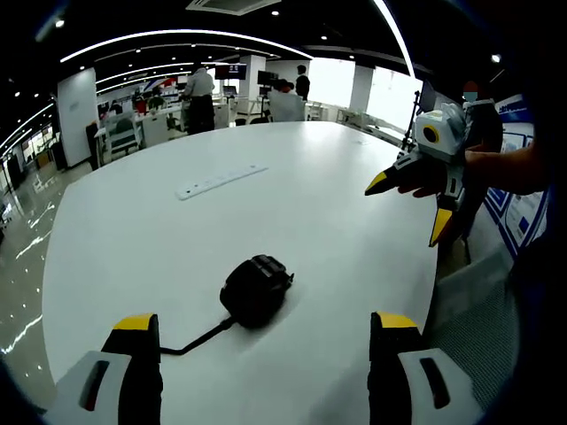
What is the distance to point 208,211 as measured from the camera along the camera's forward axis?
39.2 centimetres

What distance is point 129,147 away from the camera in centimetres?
186.3

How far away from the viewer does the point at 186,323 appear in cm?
21.1

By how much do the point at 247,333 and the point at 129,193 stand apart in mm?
496

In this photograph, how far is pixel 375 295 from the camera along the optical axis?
0.266 metres

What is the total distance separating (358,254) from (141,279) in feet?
1.290

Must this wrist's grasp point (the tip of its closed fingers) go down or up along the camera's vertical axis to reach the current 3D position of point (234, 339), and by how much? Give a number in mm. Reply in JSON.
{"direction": "down", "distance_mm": 89}

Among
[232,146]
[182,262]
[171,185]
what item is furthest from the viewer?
[232,146]

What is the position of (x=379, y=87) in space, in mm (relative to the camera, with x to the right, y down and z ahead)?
(2894, -3744, 3506)

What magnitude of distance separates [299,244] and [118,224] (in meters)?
0.411

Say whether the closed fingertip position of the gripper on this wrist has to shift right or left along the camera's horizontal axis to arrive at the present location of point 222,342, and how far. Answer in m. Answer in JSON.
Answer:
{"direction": "left", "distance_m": 0.069}

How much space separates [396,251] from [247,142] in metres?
0.703

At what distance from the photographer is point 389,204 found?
50.0 cm

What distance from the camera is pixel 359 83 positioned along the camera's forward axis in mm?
3824

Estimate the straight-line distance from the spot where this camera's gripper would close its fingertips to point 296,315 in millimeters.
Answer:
144

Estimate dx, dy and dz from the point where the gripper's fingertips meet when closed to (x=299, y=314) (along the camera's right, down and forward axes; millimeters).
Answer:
(33, 68, 125)

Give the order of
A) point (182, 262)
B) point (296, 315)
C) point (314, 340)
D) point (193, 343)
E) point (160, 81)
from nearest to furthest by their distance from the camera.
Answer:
1. point (193, 343)
2. point (314, 340)
3. point (296, 315)
4. point (182, 262)
5. point (160, 81)

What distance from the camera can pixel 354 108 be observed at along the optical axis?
429.2cm

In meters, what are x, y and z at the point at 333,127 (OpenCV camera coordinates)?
(0.499, -0.810, 1.365)

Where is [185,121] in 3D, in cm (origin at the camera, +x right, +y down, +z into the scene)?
(-152.0, -176.8, 264.9)

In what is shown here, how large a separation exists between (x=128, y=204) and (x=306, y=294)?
18.93 inches

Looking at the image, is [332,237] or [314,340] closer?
[314,340]

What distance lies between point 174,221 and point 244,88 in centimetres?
579.3

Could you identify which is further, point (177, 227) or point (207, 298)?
point (177, 227)

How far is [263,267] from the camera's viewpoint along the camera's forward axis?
202mm

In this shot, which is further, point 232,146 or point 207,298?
point 232,146

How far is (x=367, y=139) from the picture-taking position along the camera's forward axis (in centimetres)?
122.5
